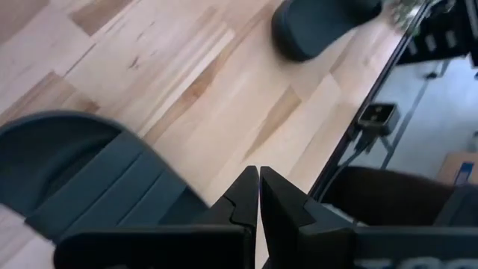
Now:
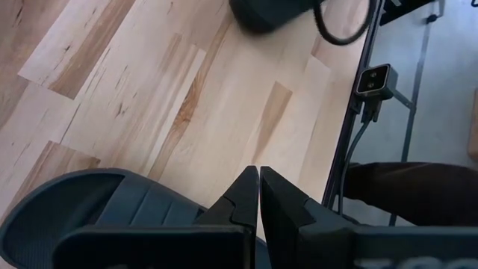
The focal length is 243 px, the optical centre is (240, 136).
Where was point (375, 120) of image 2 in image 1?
[367, 152]
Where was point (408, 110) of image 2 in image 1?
[386, 152]
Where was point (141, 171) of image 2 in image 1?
[138, 131]
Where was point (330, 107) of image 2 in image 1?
[330, 126]
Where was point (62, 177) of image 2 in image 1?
[58, 112]
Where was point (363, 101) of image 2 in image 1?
[361, 131]
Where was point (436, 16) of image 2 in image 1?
[436, 76]
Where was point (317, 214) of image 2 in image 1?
on the gripper
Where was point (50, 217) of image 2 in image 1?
[33, 149]
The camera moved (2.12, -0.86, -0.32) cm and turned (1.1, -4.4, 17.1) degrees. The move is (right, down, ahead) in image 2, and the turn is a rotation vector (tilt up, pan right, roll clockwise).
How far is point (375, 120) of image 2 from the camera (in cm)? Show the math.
Match in image 1: (367, 152)
Lens distortion: small
With the camera's turn undone = (367, 152) rotated by (-1.1, 4.4, -17.1) degrees = (391, 115)
Disparity in x = 391 - 375 = 16 px
Pixels from centre = 391 - 240 = 151 px
Depth = (focal length * move right - pixels from centre * move ahead) / disparity = (243 * 2.12 - 151 * (-0.32)) / 16 = (515.16 - (-48.32)) / 16 = 563.48 / 16 = 35.2 cm
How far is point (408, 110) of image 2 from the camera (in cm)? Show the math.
Match in image 1: (386, 152)
Lens distortion: small
With the camera's turn undone = (386, 152) rotated by (-1.1, 4.4, -17.1) degrees = (411, 109)
Disparity in x = 411 - 408 = 3 px, too small to triangulate
Depth by eye ≈ 191.7 cm
